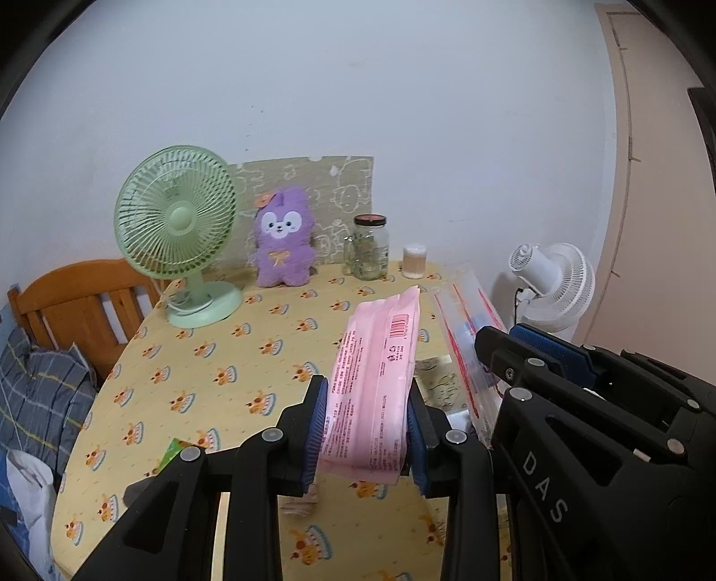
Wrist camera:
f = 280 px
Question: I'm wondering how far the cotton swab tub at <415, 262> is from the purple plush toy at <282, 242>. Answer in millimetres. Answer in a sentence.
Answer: That's roughly 300 mm.

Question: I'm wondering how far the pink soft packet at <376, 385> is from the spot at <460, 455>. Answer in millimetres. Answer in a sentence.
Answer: That's roughly 47 mm.

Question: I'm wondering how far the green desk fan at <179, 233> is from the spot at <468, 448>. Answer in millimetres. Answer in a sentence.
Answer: That's roughly 425 mm.

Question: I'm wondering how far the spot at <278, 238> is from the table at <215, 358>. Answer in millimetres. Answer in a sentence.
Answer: That's roughly 286 mm.

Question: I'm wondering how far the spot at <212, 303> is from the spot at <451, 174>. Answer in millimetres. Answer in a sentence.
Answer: That's roughly 656 mm.

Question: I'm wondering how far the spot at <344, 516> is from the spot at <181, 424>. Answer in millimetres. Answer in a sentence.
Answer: That's roughly 222 mm.

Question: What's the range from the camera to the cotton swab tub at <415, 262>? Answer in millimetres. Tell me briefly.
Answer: Approximately 620 mm.

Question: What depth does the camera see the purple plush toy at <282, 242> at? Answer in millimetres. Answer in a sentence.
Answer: I'd say 549 mm.

